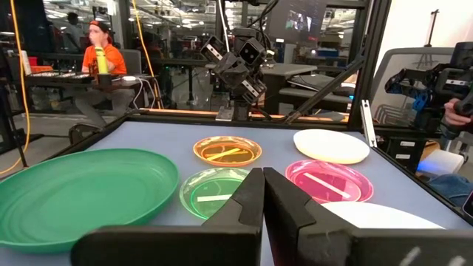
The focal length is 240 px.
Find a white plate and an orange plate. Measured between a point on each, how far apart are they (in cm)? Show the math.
White plate: at (330, 146), depth ≈ 64.3 cm
Orange plate: at (225, 151), depth ≈ 58.0 cm
Offset in the image plane ≈ 27.9 cm
Depth offset = 64.3 − 58.0 = 6.3 cm
Distance = √(offset in the image plane² + depth offset²) = √(27.9² + 6.3²) = 28.6 cm
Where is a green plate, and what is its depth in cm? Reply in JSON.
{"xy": [87, 191], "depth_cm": 39.4}
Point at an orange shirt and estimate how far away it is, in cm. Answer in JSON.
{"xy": [114, 55], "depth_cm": 221.4}
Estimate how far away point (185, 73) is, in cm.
333.7
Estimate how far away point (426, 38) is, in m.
1.06
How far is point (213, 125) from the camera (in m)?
0.76
